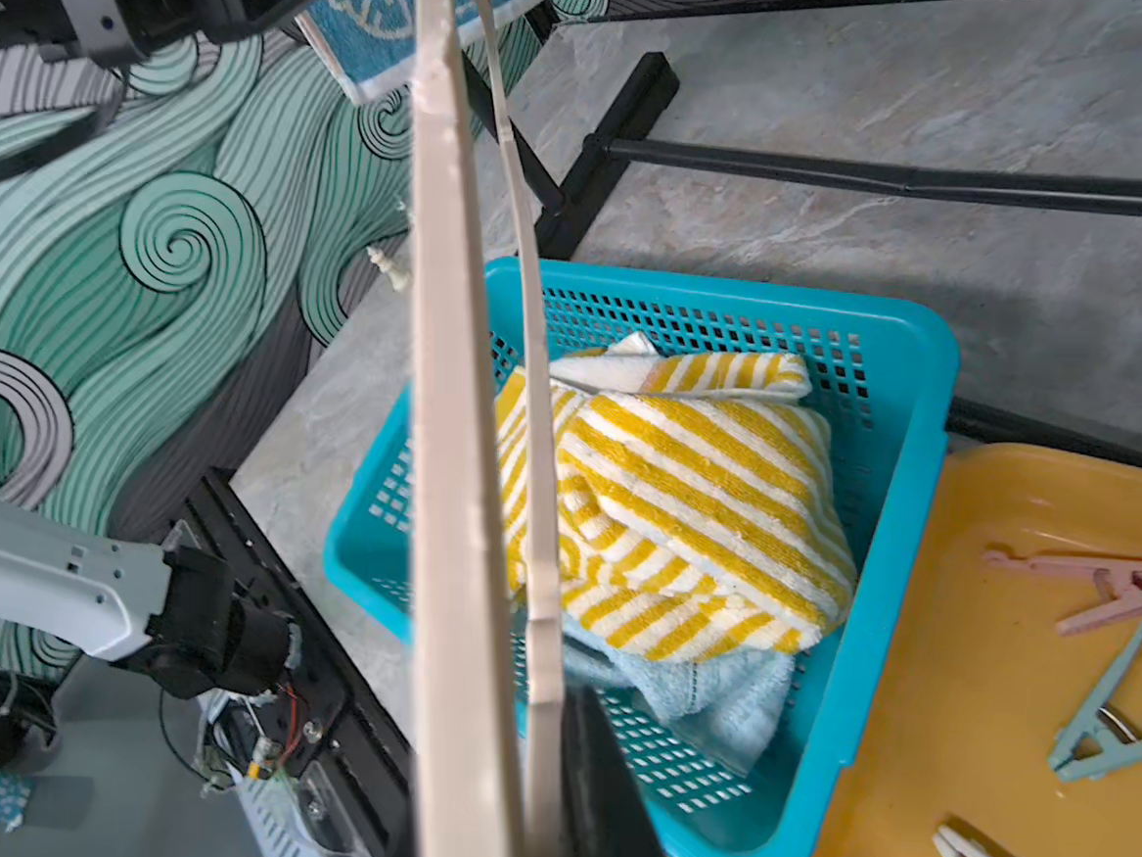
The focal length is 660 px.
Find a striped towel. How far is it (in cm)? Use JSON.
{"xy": [706, 560], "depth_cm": 31.1}
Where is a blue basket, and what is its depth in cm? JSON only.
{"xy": [739, 826], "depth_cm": 29.2}
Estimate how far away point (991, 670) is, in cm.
32.5
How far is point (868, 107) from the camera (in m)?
0.549
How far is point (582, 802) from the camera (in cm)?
7.4
